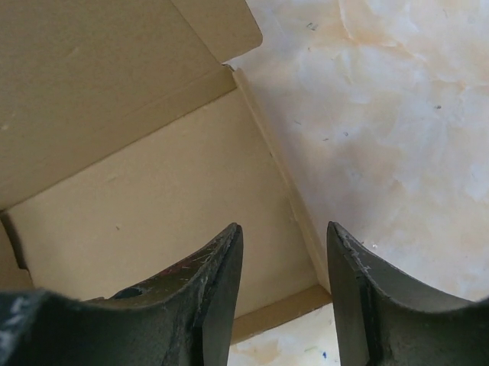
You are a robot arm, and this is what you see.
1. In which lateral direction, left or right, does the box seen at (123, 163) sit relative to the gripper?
For the box seen at (123, 163), it's left.
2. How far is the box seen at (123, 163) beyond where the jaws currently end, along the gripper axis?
Around 0.066 m forward.
